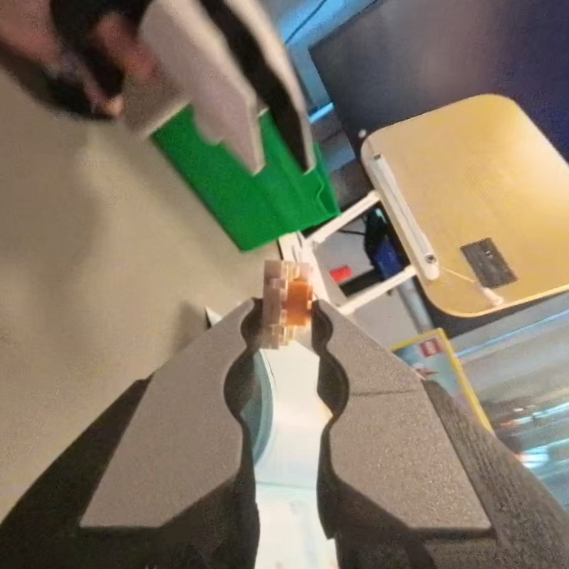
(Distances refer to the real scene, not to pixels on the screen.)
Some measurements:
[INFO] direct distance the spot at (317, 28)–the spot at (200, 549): 2.996 m
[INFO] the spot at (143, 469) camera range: 0.070 m
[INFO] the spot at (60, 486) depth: 0.066 m
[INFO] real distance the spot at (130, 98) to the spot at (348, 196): 2.925 m
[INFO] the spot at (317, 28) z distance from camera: 2.627 m
